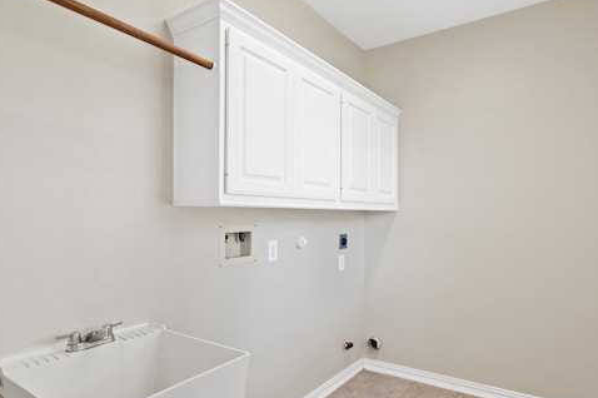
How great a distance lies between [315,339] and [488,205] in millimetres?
1541

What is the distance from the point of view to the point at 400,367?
2.96 metres

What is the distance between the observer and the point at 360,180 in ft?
8.46

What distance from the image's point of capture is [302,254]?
2.55m

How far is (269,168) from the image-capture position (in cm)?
184

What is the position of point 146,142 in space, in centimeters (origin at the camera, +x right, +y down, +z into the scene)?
(-64, -24, 172)

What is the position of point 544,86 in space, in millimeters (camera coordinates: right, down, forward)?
(1637, -745, 2450)

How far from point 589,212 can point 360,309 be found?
1794 mm

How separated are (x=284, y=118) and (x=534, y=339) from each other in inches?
86.1

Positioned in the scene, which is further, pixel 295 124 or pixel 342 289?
pixel 342 289

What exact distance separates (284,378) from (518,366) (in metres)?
1.59

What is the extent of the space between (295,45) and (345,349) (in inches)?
87.2

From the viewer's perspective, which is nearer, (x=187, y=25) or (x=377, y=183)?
(x=187, y=25)

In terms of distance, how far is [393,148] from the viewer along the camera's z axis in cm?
301

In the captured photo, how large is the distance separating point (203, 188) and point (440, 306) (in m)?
2.05

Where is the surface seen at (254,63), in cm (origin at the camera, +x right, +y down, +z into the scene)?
(-19, -61, 178)

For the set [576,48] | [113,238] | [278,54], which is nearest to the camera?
[113,238]

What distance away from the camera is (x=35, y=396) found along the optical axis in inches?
42.3

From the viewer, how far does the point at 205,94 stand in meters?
1.69

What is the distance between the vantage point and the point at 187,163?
1750 millimetres

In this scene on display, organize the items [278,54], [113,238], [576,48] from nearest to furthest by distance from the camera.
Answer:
[113,238] → [278,54] → [576,48]

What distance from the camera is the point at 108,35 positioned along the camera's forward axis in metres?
1.60

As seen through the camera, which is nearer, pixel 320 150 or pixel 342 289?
pixel 320 150
